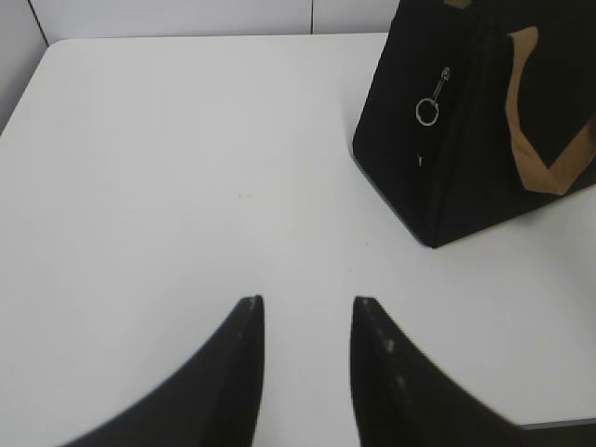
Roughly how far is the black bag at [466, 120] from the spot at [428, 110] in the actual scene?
3.8 cm

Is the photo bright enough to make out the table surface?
Yes, the scene is brightly lit and the table surface is easy to see.

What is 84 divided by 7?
12

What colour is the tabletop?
White

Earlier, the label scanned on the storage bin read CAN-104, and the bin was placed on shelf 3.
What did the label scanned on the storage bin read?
The label on the storage bin read CAN-104.

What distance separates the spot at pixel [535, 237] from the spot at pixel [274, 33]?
41.5 cm

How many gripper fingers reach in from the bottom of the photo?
There are two gripper fingers at the bottom.

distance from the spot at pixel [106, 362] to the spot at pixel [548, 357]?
34.7 cm

